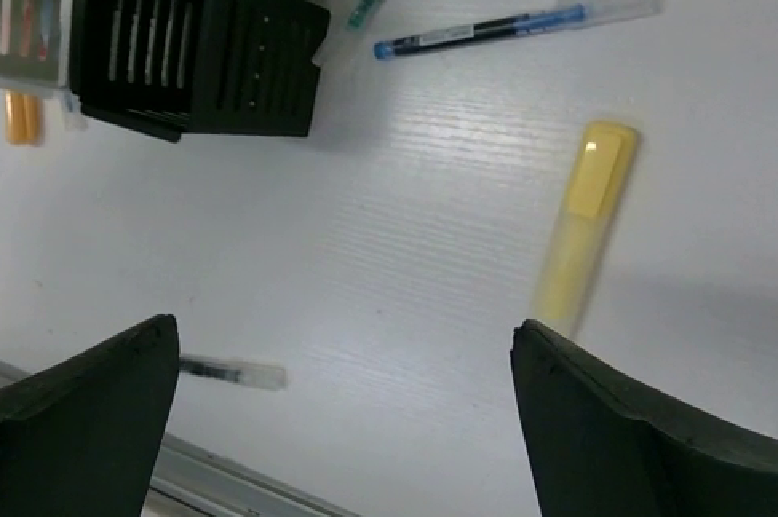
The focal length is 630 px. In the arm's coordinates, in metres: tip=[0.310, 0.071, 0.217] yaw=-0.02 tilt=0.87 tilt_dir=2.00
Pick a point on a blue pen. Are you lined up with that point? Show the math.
Blue pen: pixel (631, 0)
Spot straight below the gripper: (535, 249)
Gap right in the image ≈ 0.043 m
Gap up in the image ≈ 0.120 m
Image right, in the arm's axes = (cos(yaw), sin(yaw)) = (cos(-0.02), sin(-0.02)) = (1.000, -0.020)
Image up, in the arm's axes = (-sin(yaw), cos(yaw)) = (0.020, 1.000)
Move = gap right × image right + gap up × image up = 0.043 × (1.000, -0.020) + 0.120 × (0.020, 1.000) = (0.045, 0.119) m
Target = tip + move = (0.310, 0.071) + (0.045, 0.119) = (0.355, 0.190) m
Length of the move = √(0.045² + 0.119²) = 0.127 m
Lined up (within 0.02 m)? 0.127 ≥ 0.02, so no
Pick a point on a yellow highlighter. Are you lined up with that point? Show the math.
Yellow highlighter: pixel (599, 171)
Spot straight below the gripper: (535, 249)
Gap right in the image ≈ 0.032 m
Gap up in the image ≈ 0.041 m
Image right, in the arm's axes = (cos(yaw), sin(yaw)) = (cos(-0.02), sin(-0.02)) = (1.000, -0.020)
Image up, in the arm's axes = (-sin(yaw), cos(yaw)) = (0.020, 1.000)
Move = gap right × image right + gap up × image up = 0.032 × (1.000, -0.020) + 0.041 × (0.020, 1.000) = (0.033, 0.040) m
Target = tip + move = (0.310, 0.071) + (0.033, 0.040) = (0.343, 0.111) m
Length of the move = √(0.033² + 0.040²) = 0.052 m
Lined up (within 0.02 m)? 0.052 ≥ 0.02, so no
